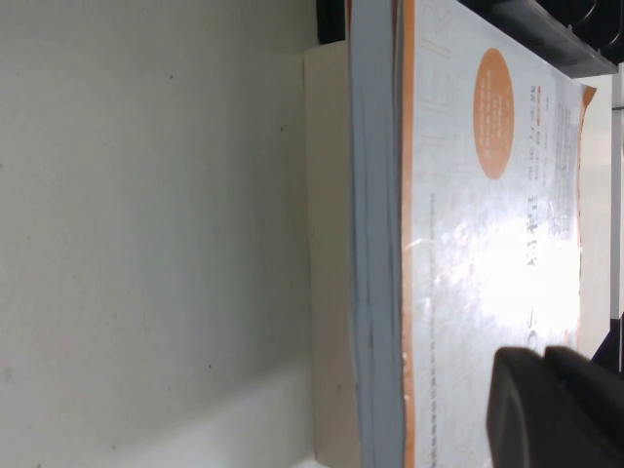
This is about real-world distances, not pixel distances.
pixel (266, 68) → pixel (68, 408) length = 166 mm
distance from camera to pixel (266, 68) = 272 mm
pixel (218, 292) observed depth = 245 mm
